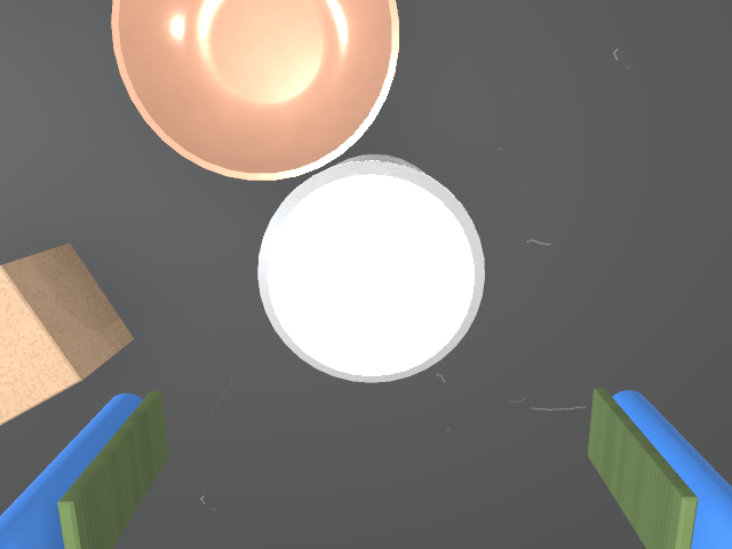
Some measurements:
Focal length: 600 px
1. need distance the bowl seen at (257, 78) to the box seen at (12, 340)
6.2 in
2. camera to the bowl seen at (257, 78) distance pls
11.0 in
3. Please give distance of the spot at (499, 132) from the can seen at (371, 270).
5.2 in
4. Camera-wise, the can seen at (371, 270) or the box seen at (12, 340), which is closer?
the can
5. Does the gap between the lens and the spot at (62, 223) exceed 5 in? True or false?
true
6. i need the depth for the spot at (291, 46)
10.9 in
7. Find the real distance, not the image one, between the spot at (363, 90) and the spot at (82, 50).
5.3 in
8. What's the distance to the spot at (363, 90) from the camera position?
10.5 in
